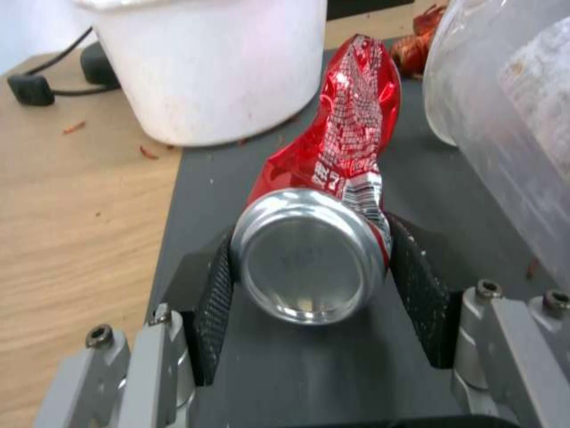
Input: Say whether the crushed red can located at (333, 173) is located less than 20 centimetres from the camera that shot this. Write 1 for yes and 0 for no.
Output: 1
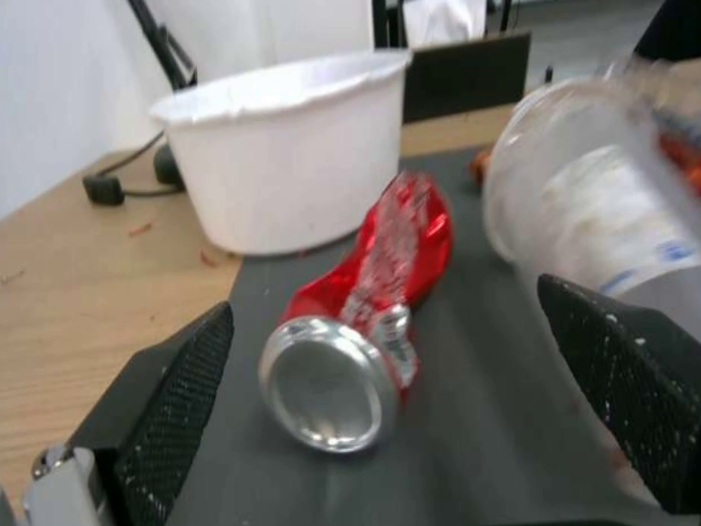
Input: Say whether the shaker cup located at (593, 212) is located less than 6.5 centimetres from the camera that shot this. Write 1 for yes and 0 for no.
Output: 0
